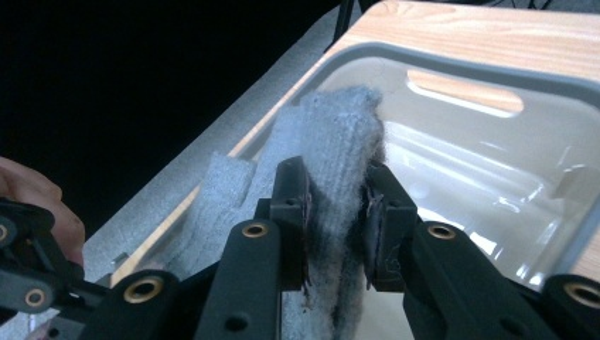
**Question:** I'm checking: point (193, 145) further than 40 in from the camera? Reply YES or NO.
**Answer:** YES

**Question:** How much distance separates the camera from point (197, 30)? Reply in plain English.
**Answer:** Point (197, 30) is at a depth of 48.8 in.

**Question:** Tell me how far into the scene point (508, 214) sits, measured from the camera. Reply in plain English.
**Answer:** Point (508, 214) appears at a camera distance of 8.4 in.

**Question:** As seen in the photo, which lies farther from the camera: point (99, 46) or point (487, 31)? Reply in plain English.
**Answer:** Checking point (99, 46) against point (487, 31), the farther from the camera turns out to be point (99, 46).

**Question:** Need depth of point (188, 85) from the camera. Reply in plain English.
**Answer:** From the look of it, point (188, 85) is 52.1 in from the camera.

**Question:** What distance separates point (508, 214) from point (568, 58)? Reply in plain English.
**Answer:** Measured in 3D, the distance from point (508, 214) to point (568, 58) is 6.4 in.

